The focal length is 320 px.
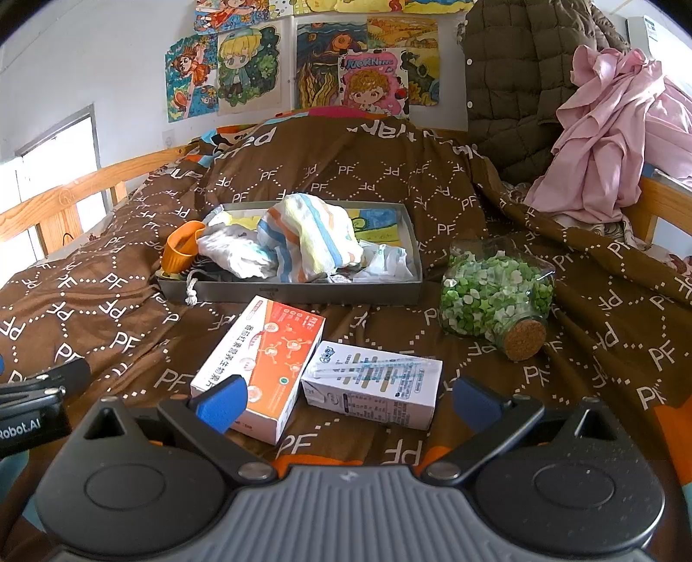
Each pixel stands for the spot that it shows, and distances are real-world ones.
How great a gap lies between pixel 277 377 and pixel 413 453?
0.127m

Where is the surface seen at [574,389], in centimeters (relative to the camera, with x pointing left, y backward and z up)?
(-19.8, -22.5, -7.9)

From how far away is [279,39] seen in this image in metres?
0.901

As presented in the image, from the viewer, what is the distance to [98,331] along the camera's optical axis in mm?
293

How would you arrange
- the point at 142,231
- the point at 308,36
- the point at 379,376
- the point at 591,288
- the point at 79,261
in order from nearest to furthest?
the point at 379,376, the point at 591,288, the point at 79,261, the point at 142,231, the point at 308,36

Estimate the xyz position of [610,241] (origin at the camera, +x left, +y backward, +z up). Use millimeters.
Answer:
(-329, -301, 75)

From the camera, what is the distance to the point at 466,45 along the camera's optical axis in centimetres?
68.7

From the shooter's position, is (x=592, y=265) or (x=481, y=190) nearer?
(x=592, y=265)

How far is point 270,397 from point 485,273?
0.266m

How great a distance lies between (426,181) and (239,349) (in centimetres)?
50.6

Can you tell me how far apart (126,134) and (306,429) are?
1589mm

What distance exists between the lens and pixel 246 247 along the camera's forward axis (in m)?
0.373

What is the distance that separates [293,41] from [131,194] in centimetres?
81.8

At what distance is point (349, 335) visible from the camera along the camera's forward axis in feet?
1.159

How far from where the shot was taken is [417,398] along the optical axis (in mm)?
244

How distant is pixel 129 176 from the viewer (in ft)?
2.257

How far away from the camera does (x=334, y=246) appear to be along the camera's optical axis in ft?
1.233

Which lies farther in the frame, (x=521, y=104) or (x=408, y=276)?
(x=521, y=104)

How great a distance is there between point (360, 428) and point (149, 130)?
151.1 cm

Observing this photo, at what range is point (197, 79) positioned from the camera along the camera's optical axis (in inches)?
38.52

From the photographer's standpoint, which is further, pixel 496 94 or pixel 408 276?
pixel 496 94

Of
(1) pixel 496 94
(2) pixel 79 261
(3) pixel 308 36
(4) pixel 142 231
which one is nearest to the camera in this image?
(2) pixel 79 261

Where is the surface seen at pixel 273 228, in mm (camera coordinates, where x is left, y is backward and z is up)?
(97, -393, 91)
